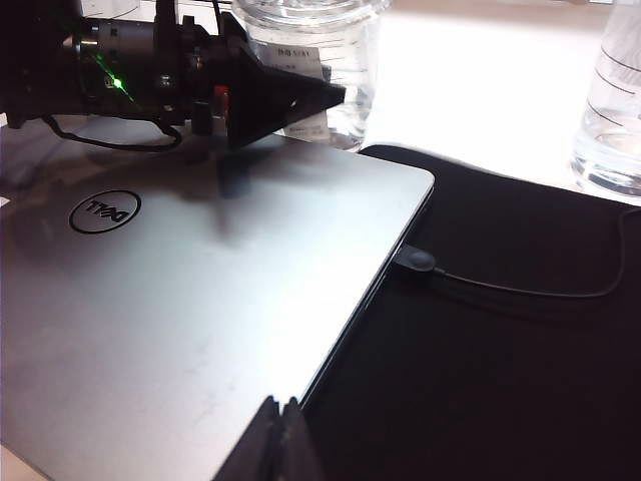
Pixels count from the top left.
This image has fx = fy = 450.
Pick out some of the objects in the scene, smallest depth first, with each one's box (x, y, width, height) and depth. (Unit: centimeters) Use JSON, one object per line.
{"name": "black desk mat", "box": [305, 146, 336, 335], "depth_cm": 19.3}
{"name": "silver Dell laptop", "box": [0, 121, 434, 360], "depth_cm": 21.0}
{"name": "black USB cable", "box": [393, 207, 248, 93], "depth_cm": 23.1}
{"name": "clear glass container", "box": [232, 0, 159, 151], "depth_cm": 26.7}
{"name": "clear glass container", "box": [572, 0, 69, 196], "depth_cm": 27.2}

